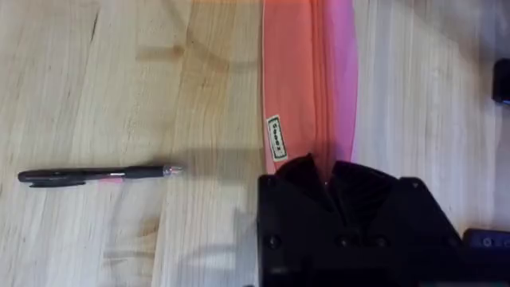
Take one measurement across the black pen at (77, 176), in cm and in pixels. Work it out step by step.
Real span ≈ 13.9 cm
Edges: (18, 179), (178, 173)
Span in the image = sqrt((178 - 18)^2 + (179 - 173)^2) = 160 px
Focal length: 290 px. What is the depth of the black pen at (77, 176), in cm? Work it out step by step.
Depth = focal length * real span / span in the image = 290 * 13.9 / 160 = 25.2 cm
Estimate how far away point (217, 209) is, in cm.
27.0
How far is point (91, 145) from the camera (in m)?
0.273
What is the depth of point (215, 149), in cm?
27.8
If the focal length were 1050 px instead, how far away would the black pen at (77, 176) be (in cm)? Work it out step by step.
Depth = focal length * real span / span in the image = 1050 * 13.9 / 160 = 91.2 cm
